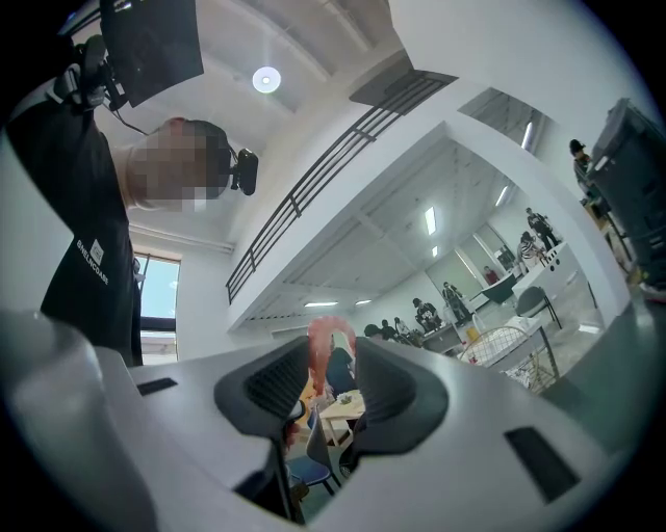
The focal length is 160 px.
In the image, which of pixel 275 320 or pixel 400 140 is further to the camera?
pixel 275 320

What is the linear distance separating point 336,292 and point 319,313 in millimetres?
1859

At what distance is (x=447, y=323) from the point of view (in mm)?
2729

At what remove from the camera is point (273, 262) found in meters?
2.258

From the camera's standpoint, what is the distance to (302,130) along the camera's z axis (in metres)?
2.943

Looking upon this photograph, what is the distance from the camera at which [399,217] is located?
265.7 centimetres

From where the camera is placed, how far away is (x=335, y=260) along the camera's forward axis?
2981 mm

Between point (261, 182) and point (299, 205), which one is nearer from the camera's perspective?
point (299, 205)

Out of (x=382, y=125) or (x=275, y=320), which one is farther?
(x=275, y=320)

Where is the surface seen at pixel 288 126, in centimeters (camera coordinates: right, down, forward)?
(-117.2, -343.1, 312.6)

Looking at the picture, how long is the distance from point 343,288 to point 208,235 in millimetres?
4181

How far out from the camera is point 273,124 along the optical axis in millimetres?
3026

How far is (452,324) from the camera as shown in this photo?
2.656m

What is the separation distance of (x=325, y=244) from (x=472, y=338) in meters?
3.693

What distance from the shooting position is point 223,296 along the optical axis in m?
3.437

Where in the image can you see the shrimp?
[326, 342]

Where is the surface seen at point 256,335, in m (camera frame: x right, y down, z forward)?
(-2.024, 1.885, 3.565)

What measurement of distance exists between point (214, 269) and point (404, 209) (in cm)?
471.7
